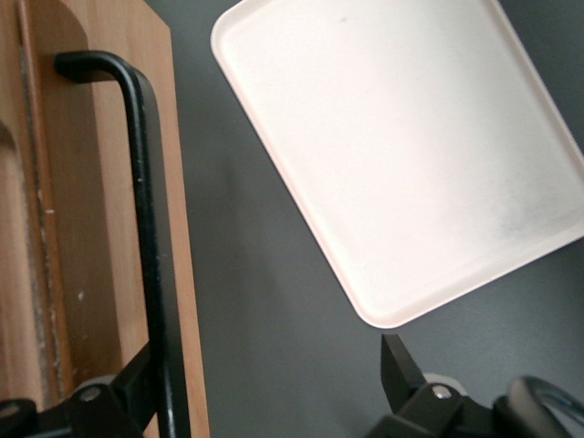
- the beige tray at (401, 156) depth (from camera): 372 mm
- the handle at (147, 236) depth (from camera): 125 mm
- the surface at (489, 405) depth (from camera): 384 mm
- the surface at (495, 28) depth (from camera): 352 mm
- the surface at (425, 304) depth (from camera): 382 mm
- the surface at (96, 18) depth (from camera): 166 mm
